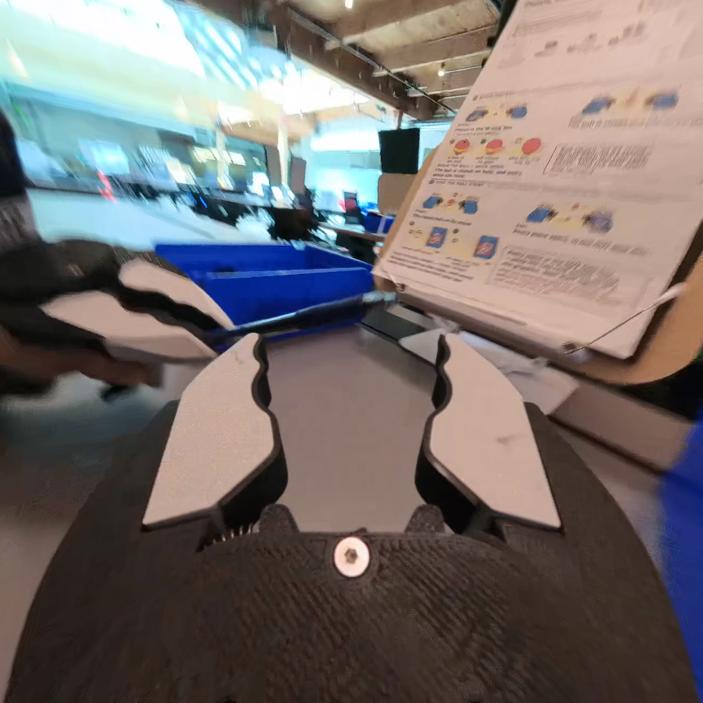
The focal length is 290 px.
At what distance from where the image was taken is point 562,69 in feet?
1.134

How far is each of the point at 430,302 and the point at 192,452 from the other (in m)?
0.319

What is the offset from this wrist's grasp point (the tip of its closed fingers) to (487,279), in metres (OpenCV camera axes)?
(0.152, -0.073, 0.186)

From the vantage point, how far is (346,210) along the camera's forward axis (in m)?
4.546

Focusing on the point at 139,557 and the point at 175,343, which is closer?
the point at 139,557

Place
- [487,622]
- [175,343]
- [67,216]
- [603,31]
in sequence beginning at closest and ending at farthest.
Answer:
[487,622]
[175,343]
[603,31]
[67,216]

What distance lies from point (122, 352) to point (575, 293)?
1.213ft

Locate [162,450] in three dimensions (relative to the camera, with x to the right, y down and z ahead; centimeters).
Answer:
(-4.6, 2.4, 7.2)

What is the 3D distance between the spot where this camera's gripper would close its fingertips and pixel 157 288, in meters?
0.139

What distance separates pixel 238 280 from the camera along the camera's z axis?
33.3 cm

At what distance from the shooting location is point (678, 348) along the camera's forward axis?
0.244m

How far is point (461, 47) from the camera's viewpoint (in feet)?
15.190

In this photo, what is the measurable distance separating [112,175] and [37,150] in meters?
0.910

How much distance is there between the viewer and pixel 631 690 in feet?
0.125

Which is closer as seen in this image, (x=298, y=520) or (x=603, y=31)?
(x=298, y=520)

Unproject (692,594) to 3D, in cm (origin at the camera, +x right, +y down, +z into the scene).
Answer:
(18.4, 13.1, 15.9)

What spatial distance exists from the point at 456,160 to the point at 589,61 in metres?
0.160

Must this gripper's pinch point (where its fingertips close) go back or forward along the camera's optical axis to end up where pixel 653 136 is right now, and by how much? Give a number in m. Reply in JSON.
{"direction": "forward", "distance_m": 0.135}

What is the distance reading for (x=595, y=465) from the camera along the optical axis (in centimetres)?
28.7

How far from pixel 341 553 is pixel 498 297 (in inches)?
12.77

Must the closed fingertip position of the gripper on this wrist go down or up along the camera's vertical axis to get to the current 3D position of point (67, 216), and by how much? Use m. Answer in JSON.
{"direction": "up", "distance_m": 0.381}

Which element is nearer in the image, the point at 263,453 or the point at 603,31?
the point at 263,453

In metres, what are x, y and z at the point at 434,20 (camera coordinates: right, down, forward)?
(1.210, -4.854, 4.323)

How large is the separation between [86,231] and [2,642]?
0.839 metres

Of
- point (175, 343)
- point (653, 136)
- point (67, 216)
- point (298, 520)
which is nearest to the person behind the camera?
point (175, 343)

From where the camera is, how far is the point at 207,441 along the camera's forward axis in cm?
7.5

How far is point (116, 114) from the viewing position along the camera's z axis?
4.385m
